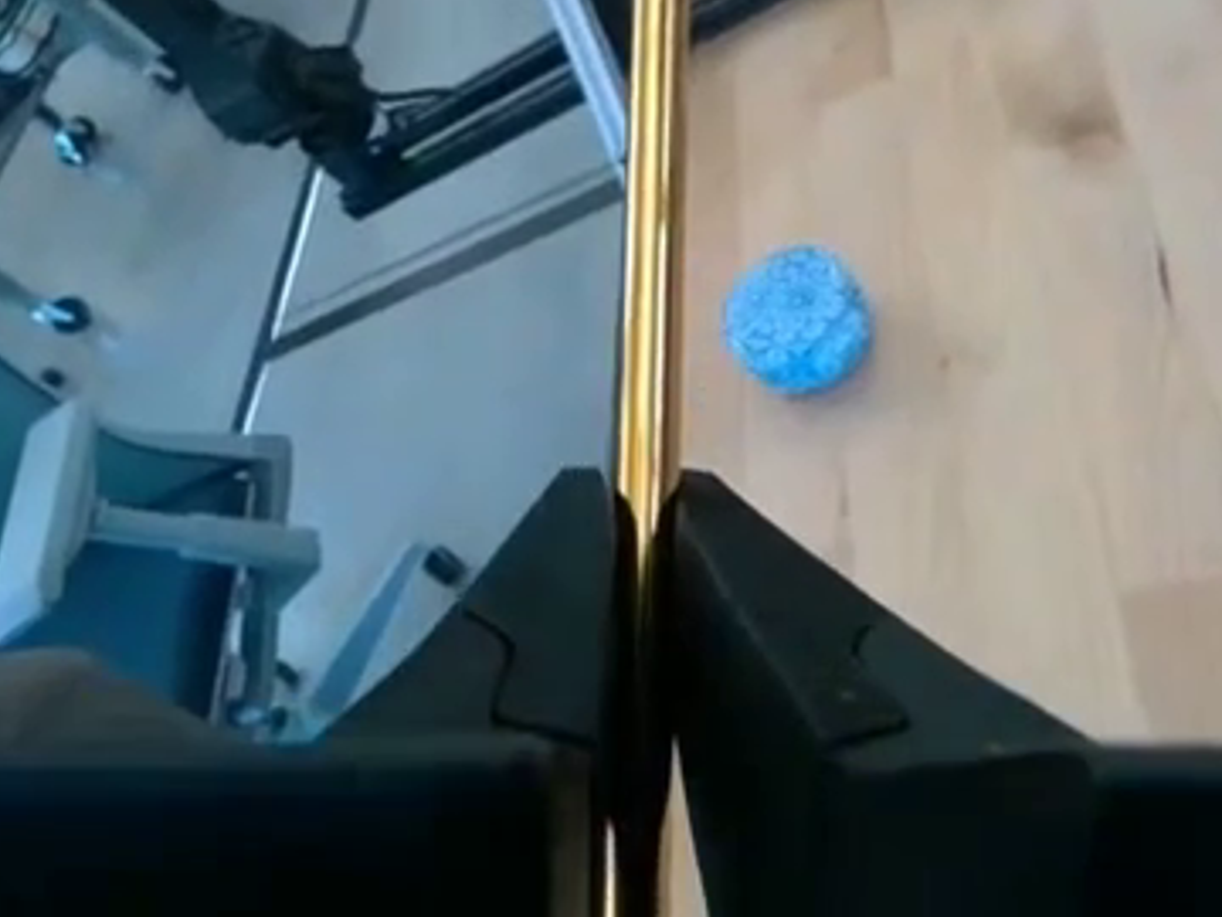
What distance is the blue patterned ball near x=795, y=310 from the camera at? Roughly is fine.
around 19 in
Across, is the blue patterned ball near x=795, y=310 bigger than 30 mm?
yep
